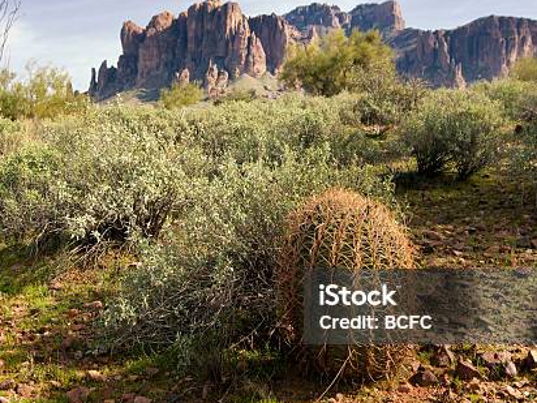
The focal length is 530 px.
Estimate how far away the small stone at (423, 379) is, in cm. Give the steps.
Endpoints: (410, 378), (437, 378)
True span ~ 21.1 cm
Span in pixels = 437 - 410 = 27 px
Depth = focal length * true span / span in pixels = 530 * 21.1 / 27 = 414.2 cm
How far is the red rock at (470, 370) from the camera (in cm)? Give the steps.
Endpoints: (455, 374), (481, 374)
True span ~ 19.9 cm
Span in pixels = 481 - 455 = 26 px
Depth = focal length * true span / span in pixels = 530 * 19.9 / 26 = 405.7 cm
